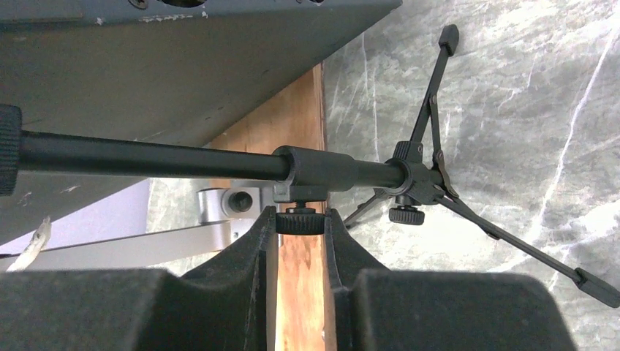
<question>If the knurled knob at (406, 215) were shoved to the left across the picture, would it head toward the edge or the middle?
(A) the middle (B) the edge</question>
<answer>A</answer>
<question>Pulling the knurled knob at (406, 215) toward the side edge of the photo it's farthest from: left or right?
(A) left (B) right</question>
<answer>A</answer>
